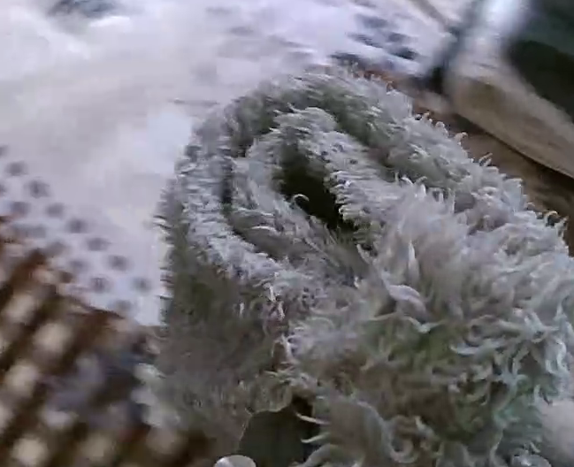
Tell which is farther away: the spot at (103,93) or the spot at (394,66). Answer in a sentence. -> Of the two, the spot at (103,93) and the spot at (394,66), the farther is the spot at (394,66).
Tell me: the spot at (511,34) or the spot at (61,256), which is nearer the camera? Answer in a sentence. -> Of the spot at (511,34) and the spot at (61,256), nearest the camera position is the spot at (61,256).
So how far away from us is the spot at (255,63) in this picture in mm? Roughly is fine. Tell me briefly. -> The depth of the spot at (255,63) is 499 millimeters.
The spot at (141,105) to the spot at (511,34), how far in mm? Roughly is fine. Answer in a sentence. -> The real-world distance between the spot at (141,105) and the spot at (511,34) is approximately 342 millimeters.
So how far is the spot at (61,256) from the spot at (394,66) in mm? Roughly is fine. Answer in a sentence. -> In the real scene, the spot at (61,256) and the spot at (394,66) are separated by 378 millimeters, point to point.
